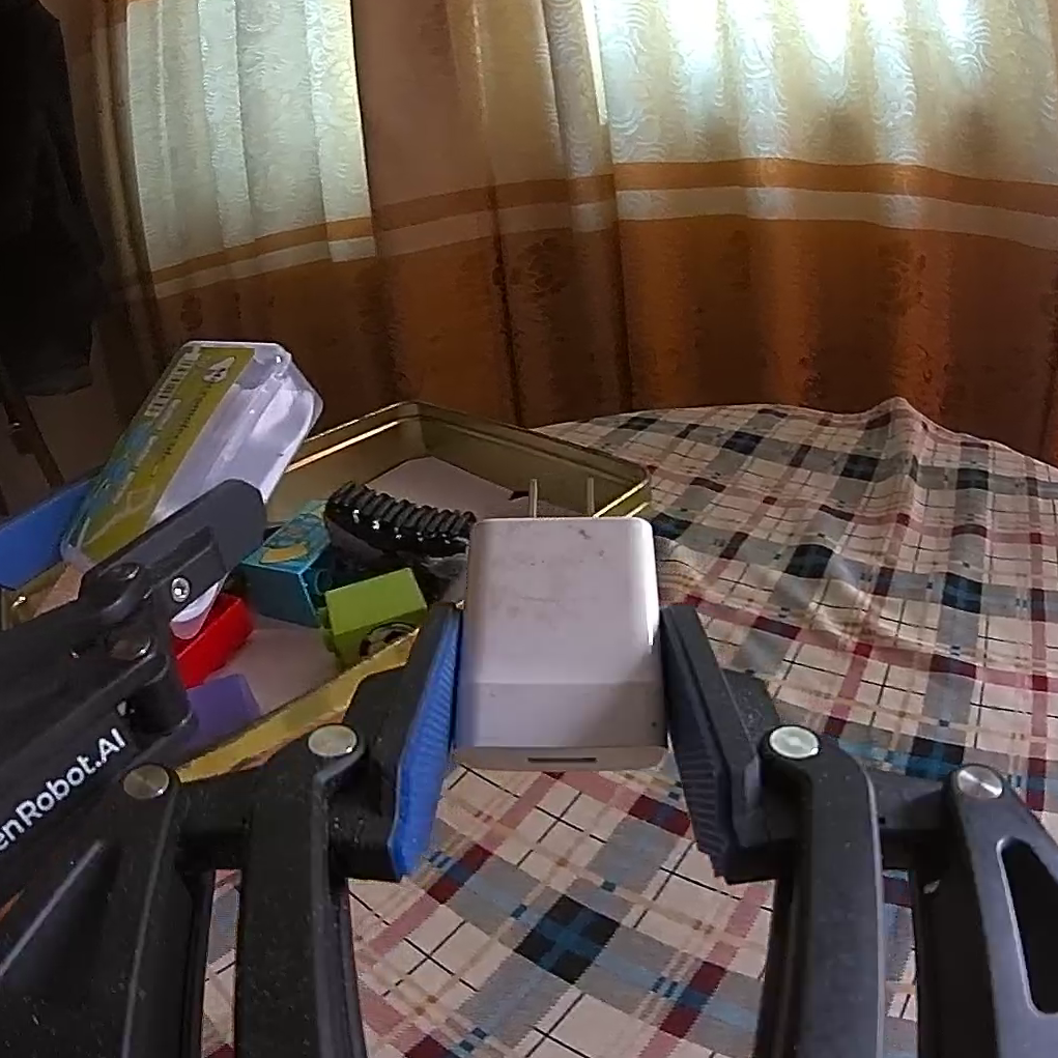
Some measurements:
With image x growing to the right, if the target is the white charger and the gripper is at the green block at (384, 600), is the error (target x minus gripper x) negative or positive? Positive.
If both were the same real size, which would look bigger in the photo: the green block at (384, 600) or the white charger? The white charger.
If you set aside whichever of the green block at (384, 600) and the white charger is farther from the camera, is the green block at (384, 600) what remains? No.
